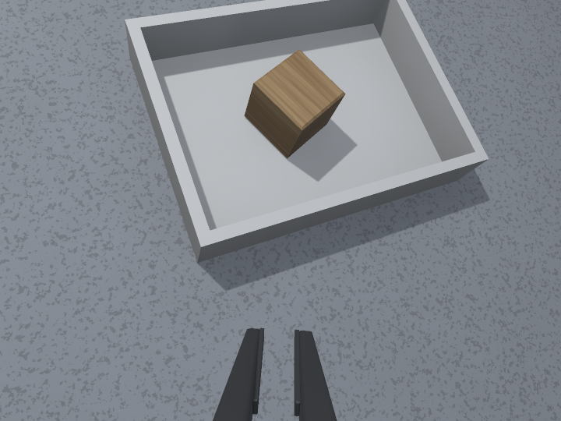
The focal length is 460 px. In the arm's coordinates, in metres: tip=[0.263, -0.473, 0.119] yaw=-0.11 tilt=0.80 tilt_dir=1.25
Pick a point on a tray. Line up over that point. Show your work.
Tray: at (349, 151)
Where the gripper would land if lowered straight down: (229, 353)
Gap right in the picture ≈ 0.058 m
Gap up in the picture ≈ 0.113 m
Picture right, in the arm's axes = (cos(yaw), sin(yaw)) = (cos(-0.11), sin(-0.11)) = (0.994, -0.110)
Picture up, in the arm's axes = (-sin(yaw), cos(yaw)) = (0.110, 0.994)
Move = gap right × picture right + gap up × picture up = 0.058 × (0.994, -0.110) + 0.113 × (0.110, 0.994) = (0.070, 0.106) m
New position = tip + move = (0.263, -0.473) + (0.070, 0.106) = (0.333, -0.367) m
Length of the move = √(0.070² + 0.106²) = 0.127 m
Lined up to begin with (within 0.02 m)? 0.127 ≥ 0.02, so no
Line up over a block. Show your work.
Block: at (292, 103)
Where the gripper would land if lowered straight down: (229, 353)
Gap right in the picture ≈ 0.016 m
Gap up in the picture ≈ 0.116 m
Picture right, in the arm's axes = (cos(yaw), sin(yaw)) = (cos(-0.11), sin(-0.11)) = (0.994, -0.110)
Picture up, in the arm's axes = (-sin(yaw), cos(yaw)) = (0.110, 0.994)
Move = gap right × picture right + gap up × picture up = 0.016 × (0.994, -0.110) + 0.116 × (0.110, 0.994) = (0.029, 0.114) m
New position = tip + move = (0.263, -0.473) + (0.029, 0.114) = (0.292, -0.359) m
Length of the move = √(0.029² + 0.114²) = 0.118 m
Lined up to begin with (within 0.02 m)? 0.118 ≥ 0.02, so no
